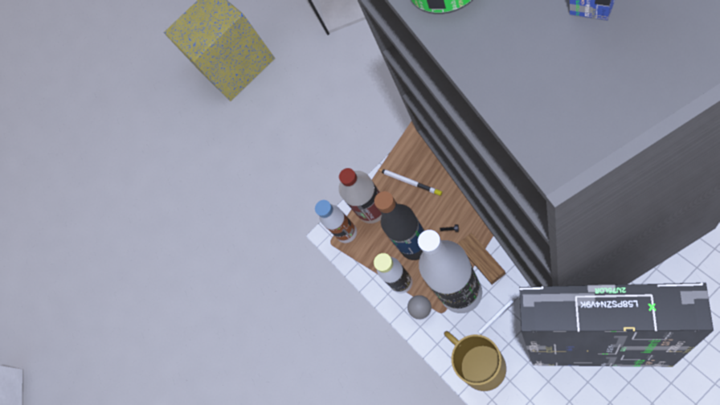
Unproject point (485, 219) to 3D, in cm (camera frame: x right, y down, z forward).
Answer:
(23.0, 3.2, 115.7)

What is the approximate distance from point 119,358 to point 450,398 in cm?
115.6

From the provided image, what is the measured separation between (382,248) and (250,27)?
1378 millimetres

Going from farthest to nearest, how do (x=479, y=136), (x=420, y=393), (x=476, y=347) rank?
1. (x=420, y=393)
2. (x=476, y=347)
3. (x=479, y=136)

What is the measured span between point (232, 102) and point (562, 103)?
2016 mm

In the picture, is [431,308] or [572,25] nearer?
[572,25]

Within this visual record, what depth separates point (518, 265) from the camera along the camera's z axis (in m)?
1.11

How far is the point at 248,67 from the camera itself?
7.932ft

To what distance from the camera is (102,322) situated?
2.27m

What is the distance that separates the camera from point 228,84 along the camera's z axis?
240.3cm

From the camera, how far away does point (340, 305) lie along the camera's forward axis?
6.666 feet

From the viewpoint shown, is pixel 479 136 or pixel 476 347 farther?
pixel 476 347

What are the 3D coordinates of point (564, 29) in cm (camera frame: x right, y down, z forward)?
(20.1, -17.1, 62.4)

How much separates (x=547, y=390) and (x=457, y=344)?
0.576ft

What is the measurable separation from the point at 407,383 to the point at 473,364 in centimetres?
84.4

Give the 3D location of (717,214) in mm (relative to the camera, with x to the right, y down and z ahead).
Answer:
(543, 19, 963)

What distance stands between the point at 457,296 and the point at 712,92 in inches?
21.28

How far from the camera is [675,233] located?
0.92 meters

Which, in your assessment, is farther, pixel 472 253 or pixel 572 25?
pixel 472 253

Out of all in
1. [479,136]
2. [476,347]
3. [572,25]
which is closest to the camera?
[572,25]

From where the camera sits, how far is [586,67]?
602 millimetres

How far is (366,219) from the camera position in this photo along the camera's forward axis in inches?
47.95

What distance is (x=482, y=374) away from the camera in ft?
3.51
